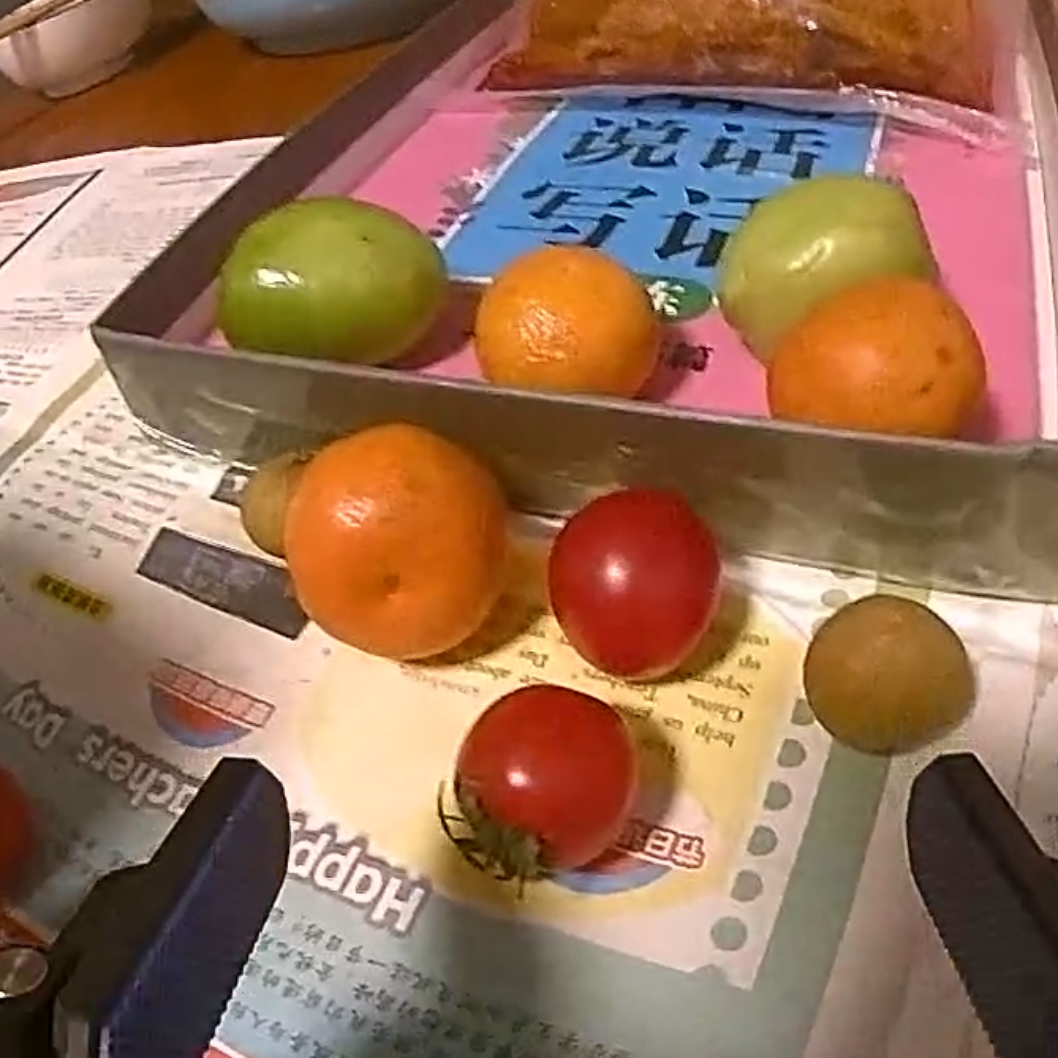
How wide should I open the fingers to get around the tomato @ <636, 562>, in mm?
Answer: 29 millimeters
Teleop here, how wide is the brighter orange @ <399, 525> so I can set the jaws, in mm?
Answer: The brighter orange @ <399, 525>: about 41 millimeters.
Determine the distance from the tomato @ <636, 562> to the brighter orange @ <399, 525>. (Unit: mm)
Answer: Somewhere around 40 millimeters.
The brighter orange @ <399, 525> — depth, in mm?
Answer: The camera is 159 millimeters from the brighter orange @ <399, 525>.
